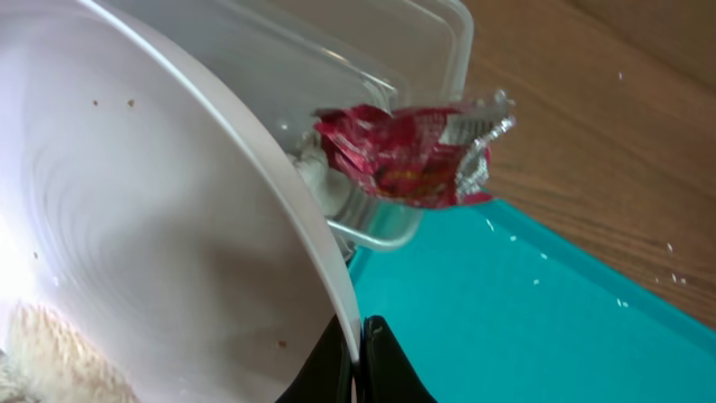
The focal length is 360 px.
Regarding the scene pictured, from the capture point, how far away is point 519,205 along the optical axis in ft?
1.147

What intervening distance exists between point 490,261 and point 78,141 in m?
0.300

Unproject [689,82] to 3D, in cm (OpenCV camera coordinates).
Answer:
(43.7, -16.0, 47.6)

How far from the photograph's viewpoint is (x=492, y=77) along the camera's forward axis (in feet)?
1.259

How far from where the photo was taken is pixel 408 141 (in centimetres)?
21.4

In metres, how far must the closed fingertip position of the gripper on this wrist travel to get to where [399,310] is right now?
0.201

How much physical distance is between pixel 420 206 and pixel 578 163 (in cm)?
30.6

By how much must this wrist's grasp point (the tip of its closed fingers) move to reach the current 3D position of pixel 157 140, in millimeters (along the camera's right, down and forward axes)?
(-58, -52, 10)

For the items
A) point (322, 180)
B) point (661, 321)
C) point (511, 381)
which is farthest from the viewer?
point (661, 321)

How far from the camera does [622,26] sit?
465mm

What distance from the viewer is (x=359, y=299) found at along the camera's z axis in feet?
0.917

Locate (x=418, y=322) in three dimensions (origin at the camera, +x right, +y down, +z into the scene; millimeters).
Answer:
(47, 95, 288)

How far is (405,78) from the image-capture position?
0.324 m

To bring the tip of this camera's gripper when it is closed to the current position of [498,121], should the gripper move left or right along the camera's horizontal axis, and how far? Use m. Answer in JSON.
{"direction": "right", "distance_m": 0.067}

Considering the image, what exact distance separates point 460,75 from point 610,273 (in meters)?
0.252

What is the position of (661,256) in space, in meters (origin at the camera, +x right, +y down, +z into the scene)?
(0.322, 0.057, 0.383)

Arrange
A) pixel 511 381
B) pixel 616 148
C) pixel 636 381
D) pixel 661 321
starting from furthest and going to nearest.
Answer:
pixel 616 148, pixel 661 321, pixel 636 381, pixel 511 381

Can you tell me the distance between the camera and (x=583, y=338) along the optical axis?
32.6cm

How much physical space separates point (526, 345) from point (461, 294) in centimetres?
7.3

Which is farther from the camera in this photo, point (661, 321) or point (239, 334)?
point (661, 321)

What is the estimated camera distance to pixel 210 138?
0.321 ft

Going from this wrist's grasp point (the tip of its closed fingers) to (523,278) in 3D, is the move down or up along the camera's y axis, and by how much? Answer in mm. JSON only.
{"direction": "down", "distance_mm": 34}

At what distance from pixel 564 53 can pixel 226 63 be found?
37.8 cm

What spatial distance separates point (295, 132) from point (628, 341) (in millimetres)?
361

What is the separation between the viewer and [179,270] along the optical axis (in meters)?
0.121

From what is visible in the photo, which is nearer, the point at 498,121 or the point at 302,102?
the point at 498,121

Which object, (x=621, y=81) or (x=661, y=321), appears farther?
(x=621, y=81)
